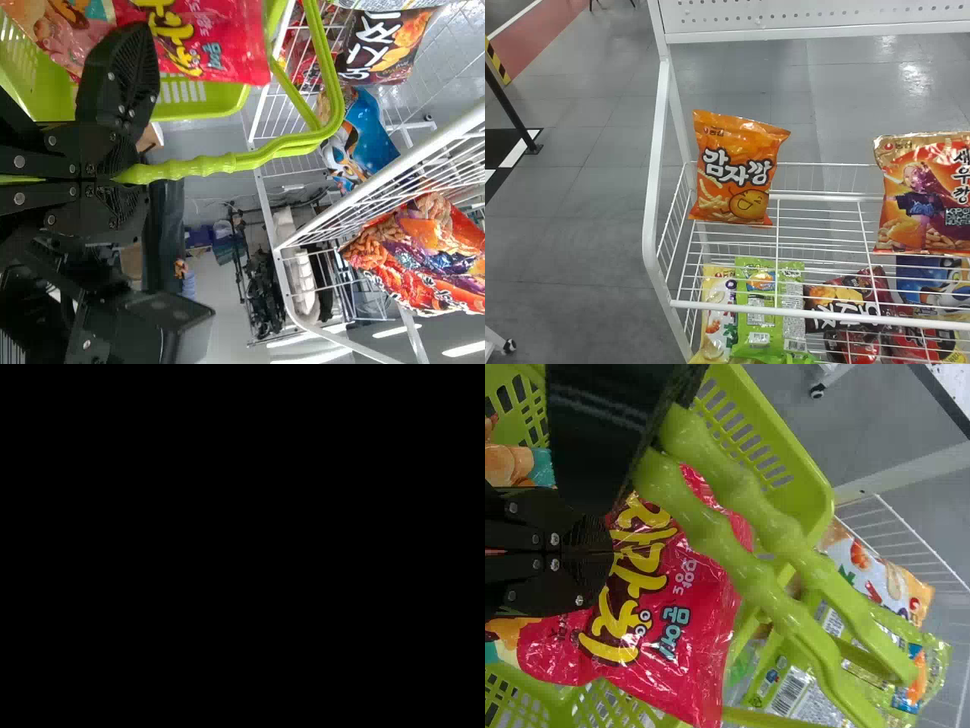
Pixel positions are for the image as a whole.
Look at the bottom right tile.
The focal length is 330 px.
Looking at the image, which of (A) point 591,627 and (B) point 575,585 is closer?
(B) point 575,585

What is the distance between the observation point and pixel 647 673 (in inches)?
7.42

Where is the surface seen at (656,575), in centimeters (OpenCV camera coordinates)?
(-4.4, 1.8, 20.4)

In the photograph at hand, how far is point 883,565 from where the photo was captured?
413 mm

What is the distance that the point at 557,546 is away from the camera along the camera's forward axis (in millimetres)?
129

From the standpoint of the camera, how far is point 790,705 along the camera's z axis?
302 millimetres

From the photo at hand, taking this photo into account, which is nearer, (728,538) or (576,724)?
(728,538)

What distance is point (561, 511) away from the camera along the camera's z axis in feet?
0.426

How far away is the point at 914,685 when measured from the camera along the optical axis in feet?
1.137

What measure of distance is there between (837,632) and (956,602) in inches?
10.87

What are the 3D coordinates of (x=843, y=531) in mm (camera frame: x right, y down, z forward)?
(137, -18, 396)

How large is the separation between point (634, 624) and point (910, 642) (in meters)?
0.295

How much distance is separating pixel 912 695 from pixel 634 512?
338 mm

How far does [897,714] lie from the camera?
33.8 cm

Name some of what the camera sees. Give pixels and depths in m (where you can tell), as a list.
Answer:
- Jagalchi snack (695, 687): 0.193 m
- green basket (800, 476)
- knobbly basket handle (762, 578): 0.094 m

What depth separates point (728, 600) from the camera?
210 millimetres

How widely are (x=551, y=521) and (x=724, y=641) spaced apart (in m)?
0.125

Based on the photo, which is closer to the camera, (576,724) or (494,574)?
(494,574)
